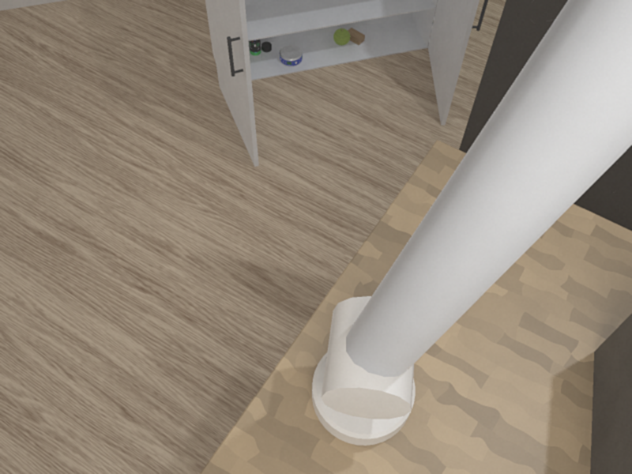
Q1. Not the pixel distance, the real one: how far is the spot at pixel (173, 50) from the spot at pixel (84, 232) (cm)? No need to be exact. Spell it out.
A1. eighty-four centimetres

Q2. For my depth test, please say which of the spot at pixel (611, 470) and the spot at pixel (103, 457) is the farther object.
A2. the spot at pixel (103, 457)

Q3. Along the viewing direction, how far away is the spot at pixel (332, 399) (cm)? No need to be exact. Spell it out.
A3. sixty-five centimetres

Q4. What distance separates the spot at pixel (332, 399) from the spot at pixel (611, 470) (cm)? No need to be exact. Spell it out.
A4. thirty-one centimetres

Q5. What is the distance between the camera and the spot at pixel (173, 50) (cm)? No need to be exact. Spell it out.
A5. two hundred forty-three centimetres

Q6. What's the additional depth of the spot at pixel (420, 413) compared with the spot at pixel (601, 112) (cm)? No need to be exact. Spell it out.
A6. forty-six centimetres

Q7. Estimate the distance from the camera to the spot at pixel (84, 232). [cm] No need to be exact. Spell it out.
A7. one hundred ninety-nine centimetres

